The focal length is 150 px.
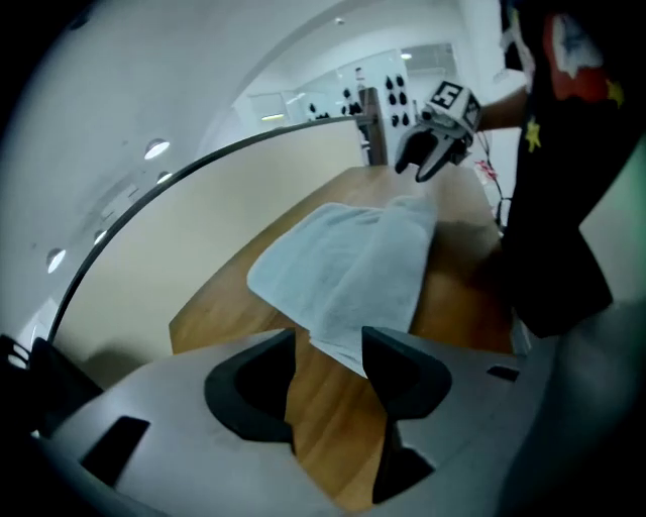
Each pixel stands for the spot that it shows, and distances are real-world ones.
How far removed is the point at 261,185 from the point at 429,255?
1.570 ft

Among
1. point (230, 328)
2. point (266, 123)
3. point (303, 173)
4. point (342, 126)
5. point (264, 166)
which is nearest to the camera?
point (230, 328)

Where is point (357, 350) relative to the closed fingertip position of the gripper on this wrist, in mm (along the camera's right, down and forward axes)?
(28, 53, 44)

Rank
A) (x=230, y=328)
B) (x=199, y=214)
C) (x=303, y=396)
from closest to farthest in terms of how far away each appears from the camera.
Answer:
(x=303, y=396) → (x=230, y=328) → (x=199, y=214)

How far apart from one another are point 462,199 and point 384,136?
4.204 feet

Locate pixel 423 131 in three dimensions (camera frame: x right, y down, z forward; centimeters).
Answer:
(17.9, -23.1, 20.3)

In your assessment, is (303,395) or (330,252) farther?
(330,252)

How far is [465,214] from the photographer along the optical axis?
0.837 ft

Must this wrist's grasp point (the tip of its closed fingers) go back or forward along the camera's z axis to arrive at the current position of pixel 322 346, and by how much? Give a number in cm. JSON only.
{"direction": "forward", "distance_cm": 6.2}

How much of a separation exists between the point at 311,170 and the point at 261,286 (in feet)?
1.653

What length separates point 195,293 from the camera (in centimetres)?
33.6

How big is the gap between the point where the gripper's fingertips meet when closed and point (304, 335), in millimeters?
104

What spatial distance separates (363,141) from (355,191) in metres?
0.842

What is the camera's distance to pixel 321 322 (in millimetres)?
186

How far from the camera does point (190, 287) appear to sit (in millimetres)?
325

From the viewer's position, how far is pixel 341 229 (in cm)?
33.1

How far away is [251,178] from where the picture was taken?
0.397 metres

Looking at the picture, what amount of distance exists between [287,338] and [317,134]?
72.1cm

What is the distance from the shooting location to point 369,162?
3.641 feet

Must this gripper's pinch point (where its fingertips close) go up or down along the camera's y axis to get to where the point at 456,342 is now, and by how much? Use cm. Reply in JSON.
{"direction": "down", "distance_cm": 4.3}

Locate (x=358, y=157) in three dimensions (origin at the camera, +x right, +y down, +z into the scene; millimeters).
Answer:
(192, -589, 790)

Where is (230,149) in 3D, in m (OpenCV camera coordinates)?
(-0.262, -0.294, 0.325)

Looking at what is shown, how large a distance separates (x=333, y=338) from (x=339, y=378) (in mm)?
46

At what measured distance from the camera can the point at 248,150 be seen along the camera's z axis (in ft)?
1.190

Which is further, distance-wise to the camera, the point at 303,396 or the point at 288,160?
the point at 288,160

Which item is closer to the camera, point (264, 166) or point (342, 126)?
point (264, 166)

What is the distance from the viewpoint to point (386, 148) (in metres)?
1.202
